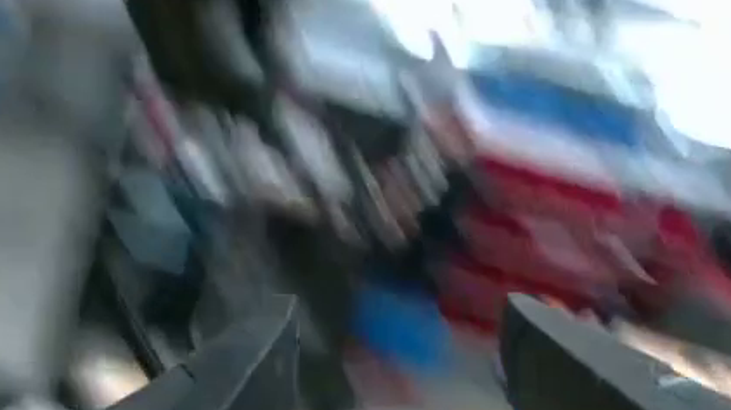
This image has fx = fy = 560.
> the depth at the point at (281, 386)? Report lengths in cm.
about 8.9cm
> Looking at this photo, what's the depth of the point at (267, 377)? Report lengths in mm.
about 81mm
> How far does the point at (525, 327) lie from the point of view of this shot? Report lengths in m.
about 0.099m
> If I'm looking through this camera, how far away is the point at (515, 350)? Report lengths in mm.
about 103mm
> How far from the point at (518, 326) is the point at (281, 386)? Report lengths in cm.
about 4.4cm
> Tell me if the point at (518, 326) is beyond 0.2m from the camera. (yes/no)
no
